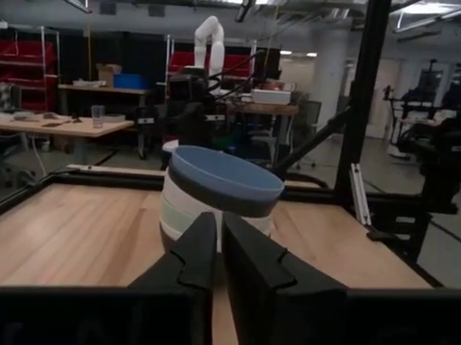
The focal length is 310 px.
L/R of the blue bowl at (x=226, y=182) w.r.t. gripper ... right
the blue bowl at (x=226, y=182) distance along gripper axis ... 22.0 cm
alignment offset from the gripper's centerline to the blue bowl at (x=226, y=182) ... 2.3 cm right, 6.8 cm down
